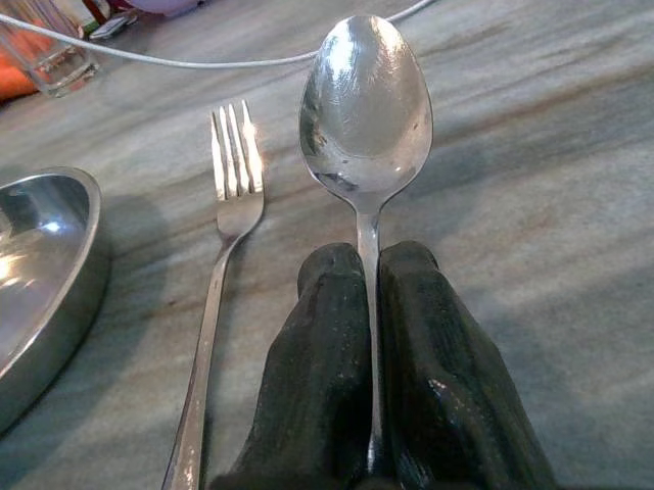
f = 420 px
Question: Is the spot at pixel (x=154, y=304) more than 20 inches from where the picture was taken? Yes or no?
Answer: No

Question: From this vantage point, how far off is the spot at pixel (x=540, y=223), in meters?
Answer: 0.120 meters

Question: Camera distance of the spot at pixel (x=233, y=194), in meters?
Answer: 0.178 meters

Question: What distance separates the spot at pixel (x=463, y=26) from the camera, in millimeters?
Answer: 212 millimeters

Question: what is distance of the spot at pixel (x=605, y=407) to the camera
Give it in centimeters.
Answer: 8.6 centimeters

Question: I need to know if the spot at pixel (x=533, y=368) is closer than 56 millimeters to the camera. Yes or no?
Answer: No

